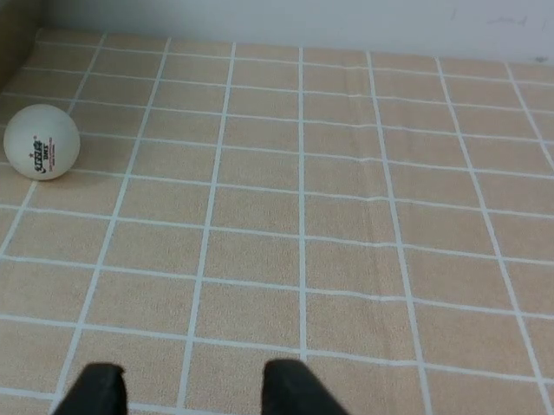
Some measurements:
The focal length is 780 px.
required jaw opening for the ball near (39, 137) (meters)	0.039
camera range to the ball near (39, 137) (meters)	0.401
